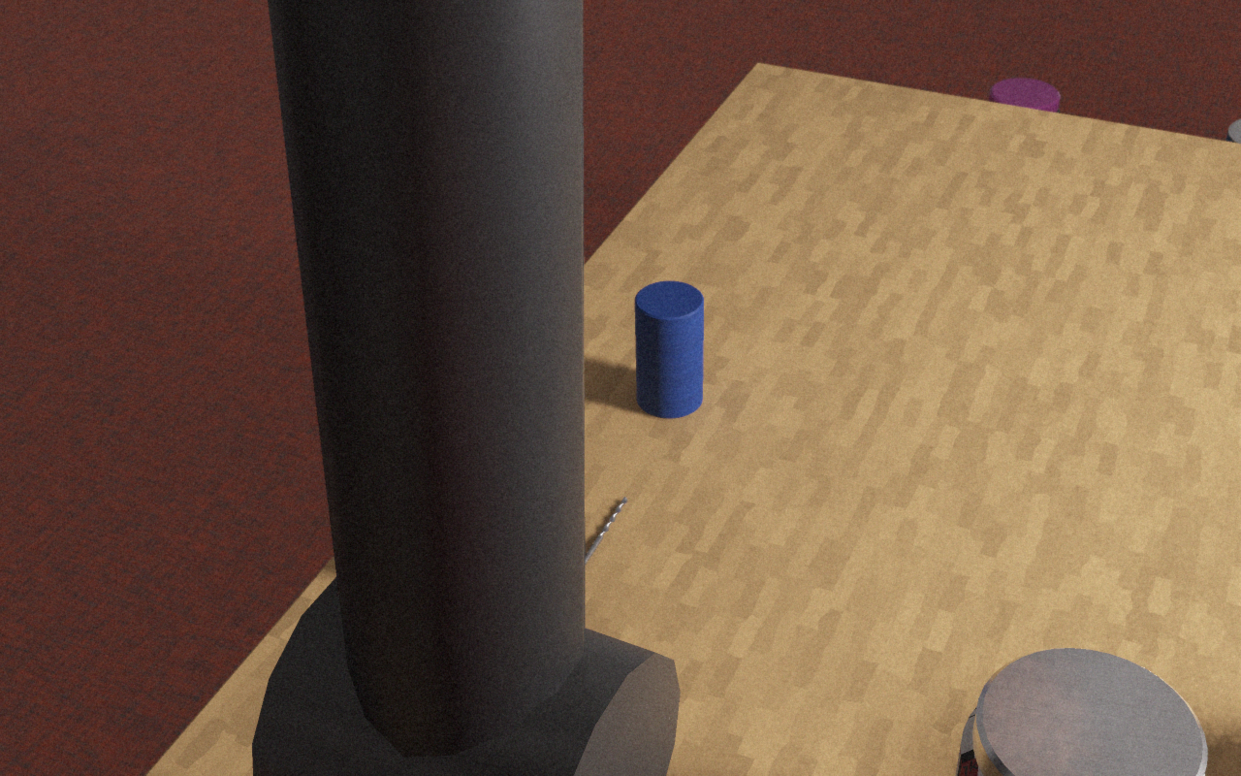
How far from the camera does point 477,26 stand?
35.1 centimetres

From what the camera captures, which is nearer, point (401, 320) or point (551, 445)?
point (401, 320)

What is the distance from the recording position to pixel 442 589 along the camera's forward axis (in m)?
0.44

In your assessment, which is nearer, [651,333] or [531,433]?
[531,433]

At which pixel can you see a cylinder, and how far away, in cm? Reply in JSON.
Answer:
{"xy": [669, 348], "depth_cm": 80.0}

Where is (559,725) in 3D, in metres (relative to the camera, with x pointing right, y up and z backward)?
(-0.019, -0.105, -0.473)

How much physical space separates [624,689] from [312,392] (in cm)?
197.5

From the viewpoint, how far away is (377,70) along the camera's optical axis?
355 millimetres

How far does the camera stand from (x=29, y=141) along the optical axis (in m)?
3.10

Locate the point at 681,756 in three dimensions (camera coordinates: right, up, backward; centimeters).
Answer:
(2.6, -15.6, -64.5)

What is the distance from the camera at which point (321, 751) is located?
494 millimetres

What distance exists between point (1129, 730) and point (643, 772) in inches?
6.60

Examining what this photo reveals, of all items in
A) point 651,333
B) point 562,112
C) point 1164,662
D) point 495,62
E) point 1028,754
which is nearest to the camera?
point 495,62

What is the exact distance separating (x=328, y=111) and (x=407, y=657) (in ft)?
0.57

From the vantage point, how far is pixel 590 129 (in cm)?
308.6

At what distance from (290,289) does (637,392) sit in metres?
1.90

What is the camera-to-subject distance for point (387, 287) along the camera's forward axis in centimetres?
38.7

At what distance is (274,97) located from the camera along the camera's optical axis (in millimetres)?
3236
